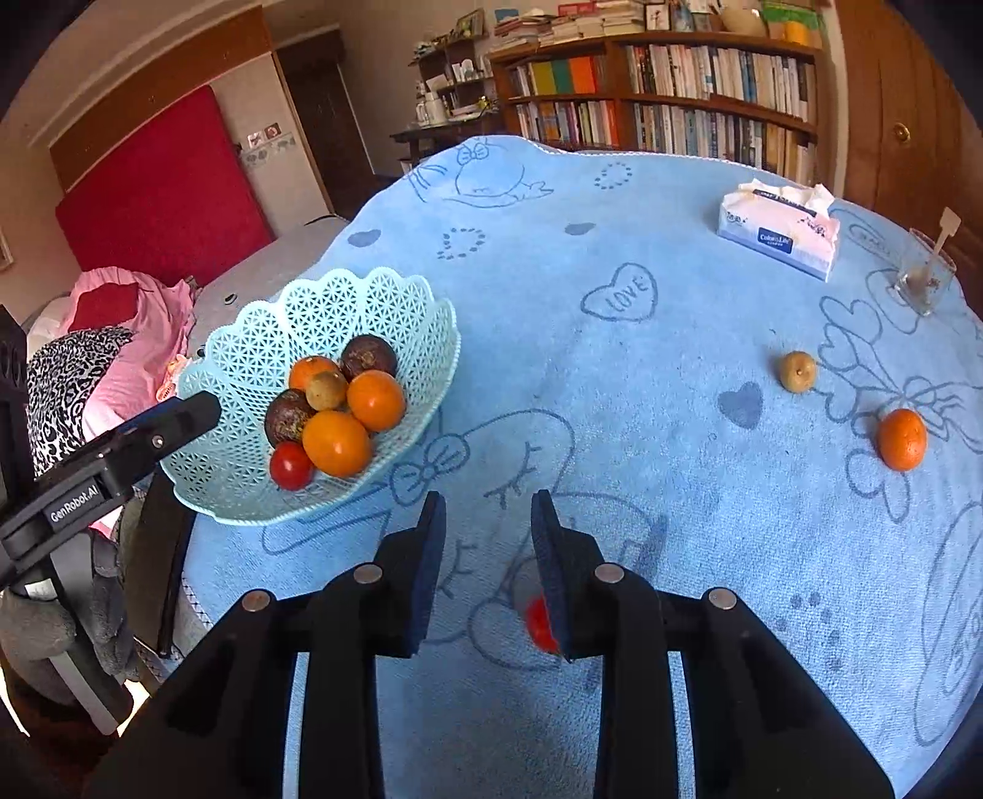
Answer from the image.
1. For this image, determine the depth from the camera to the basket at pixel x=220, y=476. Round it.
8 in
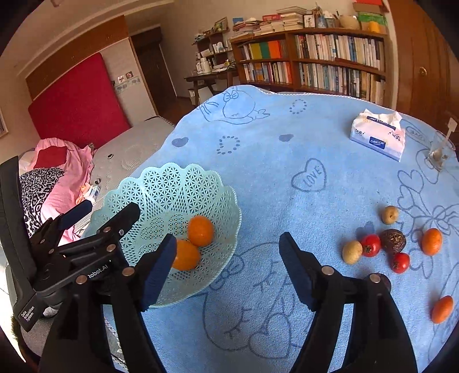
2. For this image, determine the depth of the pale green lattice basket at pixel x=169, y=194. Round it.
11 in
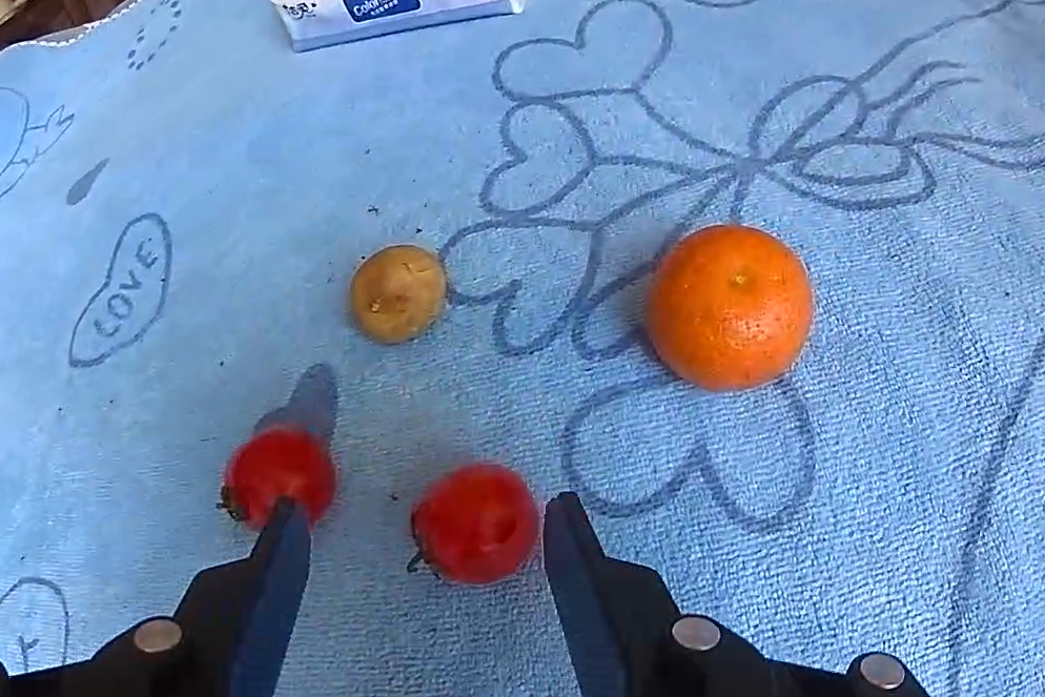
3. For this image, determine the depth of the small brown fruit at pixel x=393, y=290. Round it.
7 in
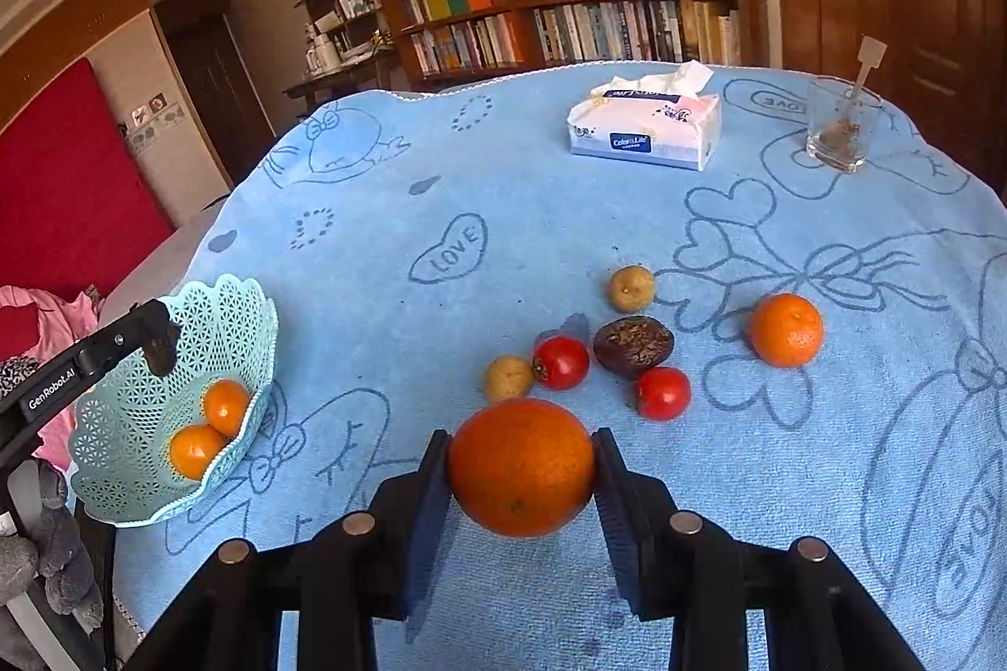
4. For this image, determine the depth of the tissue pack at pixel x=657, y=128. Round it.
13 in
